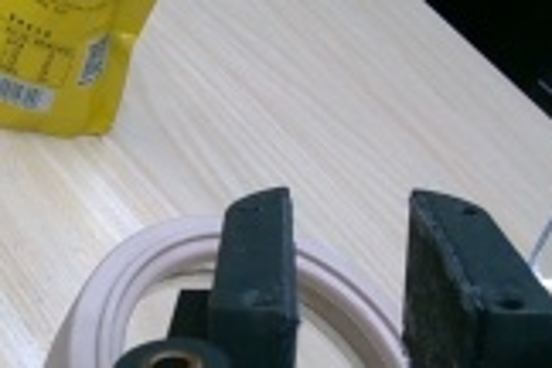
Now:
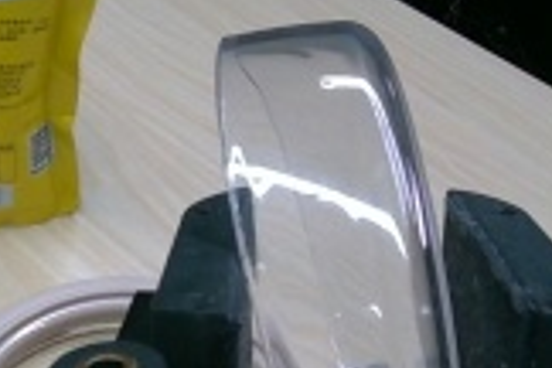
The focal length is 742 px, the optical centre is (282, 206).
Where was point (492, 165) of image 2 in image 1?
[488, 172]
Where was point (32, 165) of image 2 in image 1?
[82, 75]
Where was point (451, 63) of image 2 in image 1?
[456, 63]
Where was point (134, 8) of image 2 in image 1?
out of view
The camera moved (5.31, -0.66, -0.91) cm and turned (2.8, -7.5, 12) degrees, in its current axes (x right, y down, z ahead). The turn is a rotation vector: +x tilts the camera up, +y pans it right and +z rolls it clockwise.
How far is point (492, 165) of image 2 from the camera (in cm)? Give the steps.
Same point in image 1: (488, 172)
Lens distortion: small
Without the rotation = (488, 172) rotated by (-2.8, 7.5, -12) degrees = (587, 153)
Shift in x = 587 − 492 = 95 px
Pixels from centre = 587 − 282 = 305 px
Depth = (focal length × move right − pixels from centre × move ahead) ÷ shift = (742 × 5.31 − 305 × (-0.91)) ÷ 95 = (3940.02 − (-277.55)) ÷ 95 = 4217.57 ÷ 95 = 44.4 cm
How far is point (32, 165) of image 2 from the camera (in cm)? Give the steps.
Same point in image 1: (82, 75)
Lens distortion: small
Without the rotation = (82, 75) rotated by (-2.8, 7.5, -12) degrees = (165, 148)
Shift in x = 165 − 32 = 133 px
Pixels from centre = 165 − 282 = -117 px
Depth = (focal length × move right − pixels from centre × move ahead) ÷ shift = (742 × 5.31 − (-117) × (-0.91)) ÷ 133 = (3940.02 − 106.47) ÷ 133 = 3833.55 ÷ 133 = 28.8 cm
